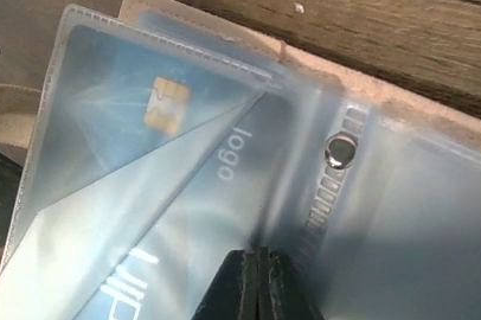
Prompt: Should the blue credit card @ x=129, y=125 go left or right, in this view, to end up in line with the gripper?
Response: right

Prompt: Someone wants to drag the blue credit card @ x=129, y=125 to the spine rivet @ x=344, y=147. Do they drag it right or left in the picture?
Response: right

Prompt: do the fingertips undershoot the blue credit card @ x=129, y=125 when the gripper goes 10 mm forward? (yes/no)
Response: Yes

